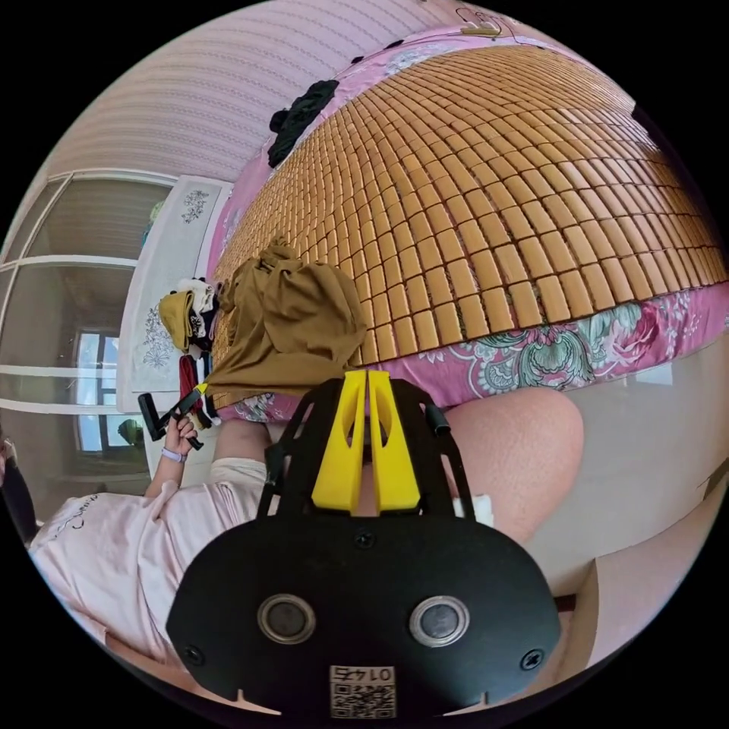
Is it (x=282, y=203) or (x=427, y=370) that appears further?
(x=282, y=203)

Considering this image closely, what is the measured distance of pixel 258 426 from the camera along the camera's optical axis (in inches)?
22.76

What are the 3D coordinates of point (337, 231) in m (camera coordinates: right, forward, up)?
(-0.043, 0.287, 0.214)

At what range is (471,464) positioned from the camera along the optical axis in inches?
5.70

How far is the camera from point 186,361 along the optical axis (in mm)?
701

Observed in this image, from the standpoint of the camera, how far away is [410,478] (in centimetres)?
6.3

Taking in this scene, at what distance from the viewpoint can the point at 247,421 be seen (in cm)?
58.7

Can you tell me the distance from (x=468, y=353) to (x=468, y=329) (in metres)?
0.021

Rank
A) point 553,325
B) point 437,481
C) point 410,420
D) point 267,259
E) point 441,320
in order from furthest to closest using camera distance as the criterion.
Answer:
point 267,259 → point 441,320 → point 553,325 → point 410,420 → point 437,481

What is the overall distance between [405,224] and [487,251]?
0.105 metres

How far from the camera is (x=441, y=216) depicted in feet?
0.599

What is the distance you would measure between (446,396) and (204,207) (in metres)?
1.875

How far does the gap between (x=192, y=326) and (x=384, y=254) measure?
0.817 m

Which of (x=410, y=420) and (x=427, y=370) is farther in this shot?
(x=427, y=370)

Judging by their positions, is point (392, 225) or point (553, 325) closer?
point (553, 325)

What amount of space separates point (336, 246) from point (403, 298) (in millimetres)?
160

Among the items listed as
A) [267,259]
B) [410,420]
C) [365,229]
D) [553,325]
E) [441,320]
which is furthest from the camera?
[267,259]

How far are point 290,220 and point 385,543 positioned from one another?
55.2 cm

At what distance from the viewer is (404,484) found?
6.2 centimetres

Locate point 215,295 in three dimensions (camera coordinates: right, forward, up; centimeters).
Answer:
(-58.0, 67.0, 29.0)

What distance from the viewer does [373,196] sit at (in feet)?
0.799

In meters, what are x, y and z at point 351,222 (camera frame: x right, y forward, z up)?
(-0.021, 0.269, 0.217)

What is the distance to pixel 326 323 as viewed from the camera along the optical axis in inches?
10.32
